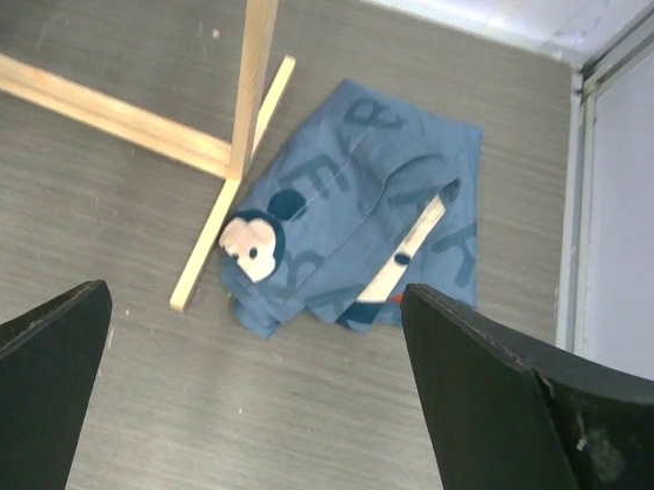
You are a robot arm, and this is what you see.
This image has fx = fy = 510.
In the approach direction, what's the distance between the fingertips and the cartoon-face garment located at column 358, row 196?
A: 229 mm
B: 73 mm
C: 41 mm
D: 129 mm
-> A
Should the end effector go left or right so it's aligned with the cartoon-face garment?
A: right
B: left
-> A
